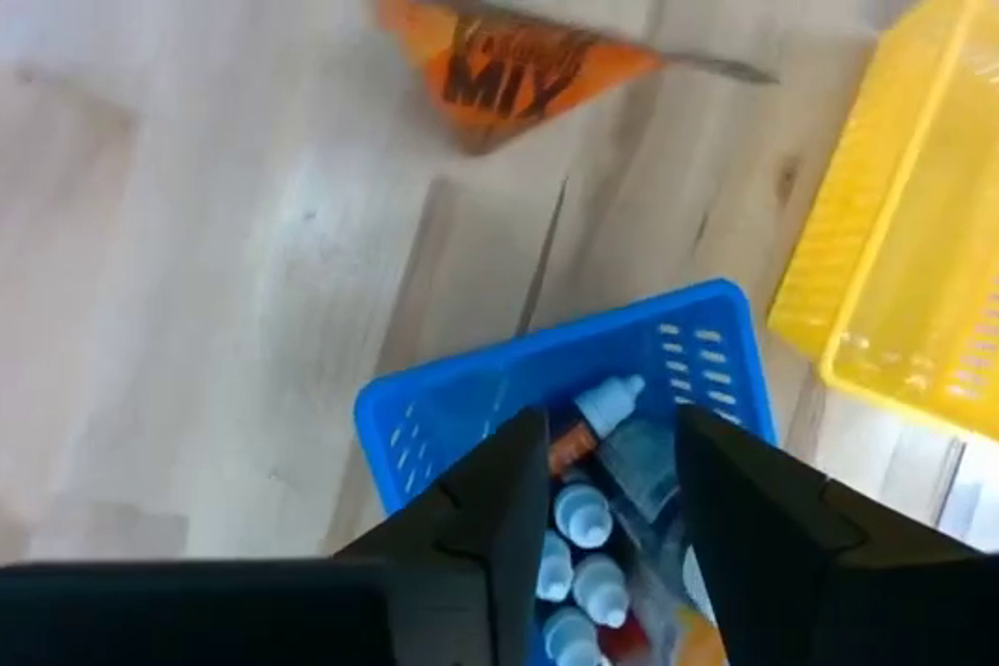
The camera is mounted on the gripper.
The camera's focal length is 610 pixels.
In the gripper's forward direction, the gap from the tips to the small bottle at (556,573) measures 0.06 meters.
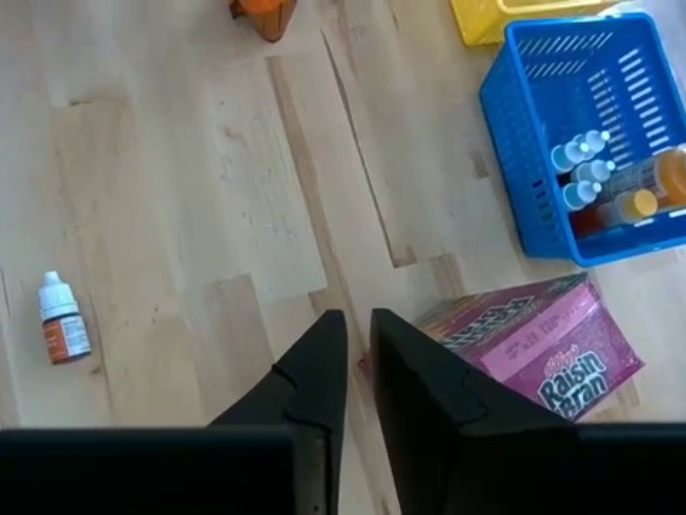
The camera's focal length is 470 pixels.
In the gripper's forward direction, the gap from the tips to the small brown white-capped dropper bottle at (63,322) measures 0.11 meters.
